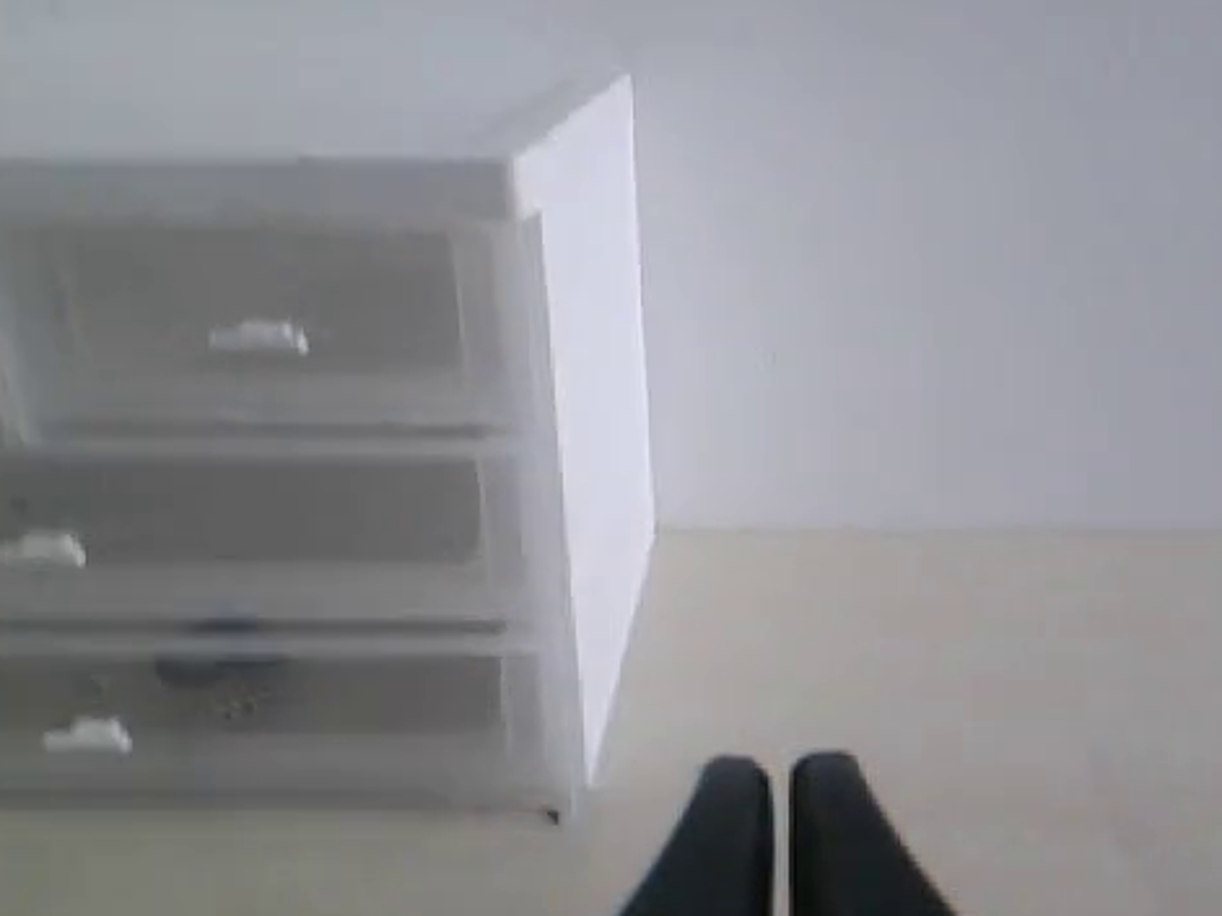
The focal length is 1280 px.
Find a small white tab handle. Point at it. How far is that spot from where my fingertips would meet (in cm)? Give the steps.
Where the fingertips would meet: pixel (786, 843), depth ≈ 12.0 cm
Small white tab handle: pixel (89, 735), depth ≈ 46.9 cm
Ahead = object depth - fingertip depth = 46.9 - 12.0 = 34.9 cm
Right of the fingertips ≈ -25.5 cm
Down from the fingertips ≈ 5.2 cm
Straight-line distance = √(ahead² + right² + down²) = √(34.9² + (-25.5)² + 5.2²) = 43.5 cm
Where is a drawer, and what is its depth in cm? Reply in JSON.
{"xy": [73, 535], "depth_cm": 45.0}
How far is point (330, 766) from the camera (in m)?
0.492
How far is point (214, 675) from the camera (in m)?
0.469
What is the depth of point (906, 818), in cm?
47.9
